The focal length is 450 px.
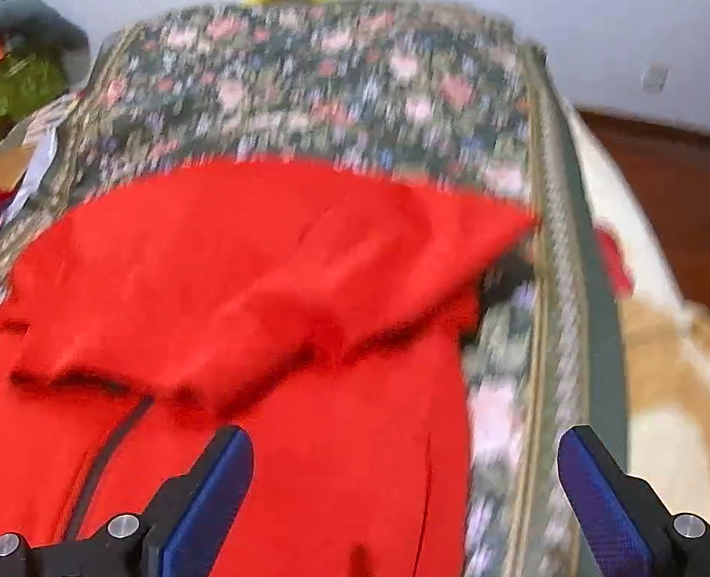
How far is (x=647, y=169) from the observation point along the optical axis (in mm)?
1230

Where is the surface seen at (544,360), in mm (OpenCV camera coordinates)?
(122, 46, 270)

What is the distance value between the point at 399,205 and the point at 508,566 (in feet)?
0.814

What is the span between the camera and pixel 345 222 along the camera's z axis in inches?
12.84

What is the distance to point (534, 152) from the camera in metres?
0.463

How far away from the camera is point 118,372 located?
264 millimetres

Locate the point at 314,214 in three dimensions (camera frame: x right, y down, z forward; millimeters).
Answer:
(-31, -55, 336)

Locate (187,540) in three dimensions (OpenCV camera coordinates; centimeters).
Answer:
(-3.2, 4.5, 7.0)

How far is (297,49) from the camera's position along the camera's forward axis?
613 mm

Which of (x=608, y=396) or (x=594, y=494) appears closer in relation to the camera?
(x=594, y=494)

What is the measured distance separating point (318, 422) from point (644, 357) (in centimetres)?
21.4

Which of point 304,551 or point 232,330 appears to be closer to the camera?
point 304,551

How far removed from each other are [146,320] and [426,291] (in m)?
0.196

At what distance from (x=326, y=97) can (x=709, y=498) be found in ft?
1.739

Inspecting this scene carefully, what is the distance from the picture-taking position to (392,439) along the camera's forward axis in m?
0.229

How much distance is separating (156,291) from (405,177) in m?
0.227

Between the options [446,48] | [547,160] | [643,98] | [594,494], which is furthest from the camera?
[643,98]

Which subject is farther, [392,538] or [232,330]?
[232,330]

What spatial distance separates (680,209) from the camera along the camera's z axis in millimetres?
1103

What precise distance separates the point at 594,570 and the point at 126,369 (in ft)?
0.985

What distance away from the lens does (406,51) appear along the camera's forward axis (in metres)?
0.521

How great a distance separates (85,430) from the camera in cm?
24.1

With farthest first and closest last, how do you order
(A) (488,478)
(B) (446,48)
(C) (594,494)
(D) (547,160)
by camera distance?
(B) (446,48)
(D) (547,160)
(A) (488,478)
(C) (594,494)
